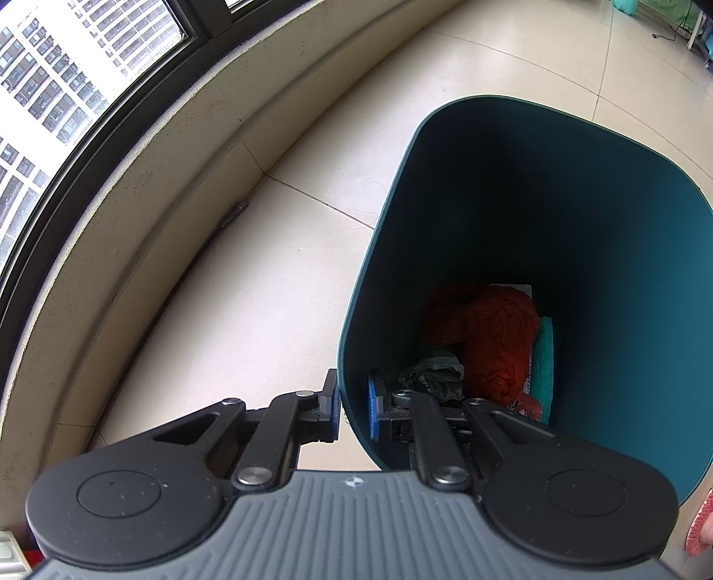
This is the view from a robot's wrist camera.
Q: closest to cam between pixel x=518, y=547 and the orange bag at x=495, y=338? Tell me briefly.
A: Pixel x=518, y=547 is nearer the lens.
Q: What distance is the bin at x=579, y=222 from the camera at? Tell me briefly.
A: Roughly 22.2 cm from the viewpoint.
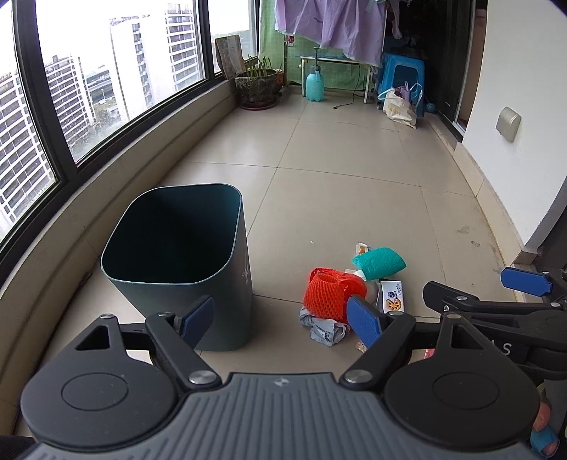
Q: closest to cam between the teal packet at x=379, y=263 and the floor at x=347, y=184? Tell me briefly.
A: The teal packet is nearer the lens.
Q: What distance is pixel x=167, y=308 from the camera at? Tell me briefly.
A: Roughly 36.5 cm from the viewpoint.
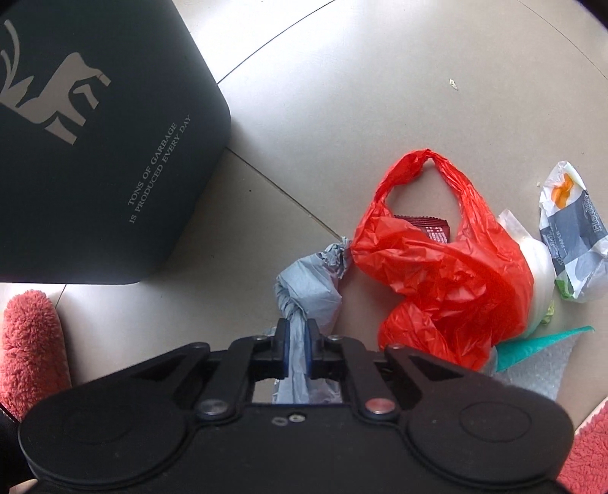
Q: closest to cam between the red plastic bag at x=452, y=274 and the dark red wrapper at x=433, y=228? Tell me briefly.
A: The red plastic bag is nearer the lens.
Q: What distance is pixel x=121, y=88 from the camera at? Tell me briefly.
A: Roughly 10.0 cm from the viewpoint.
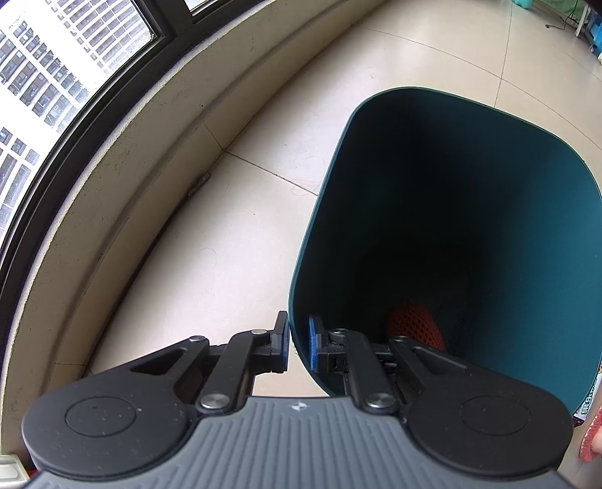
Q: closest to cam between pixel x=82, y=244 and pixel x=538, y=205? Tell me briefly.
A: Pixel x=538, y=205 is nearer the lens.
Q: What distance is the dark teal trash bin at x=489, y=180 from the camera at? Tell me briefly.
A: Roughly 21.8 cm from the viewpoint.
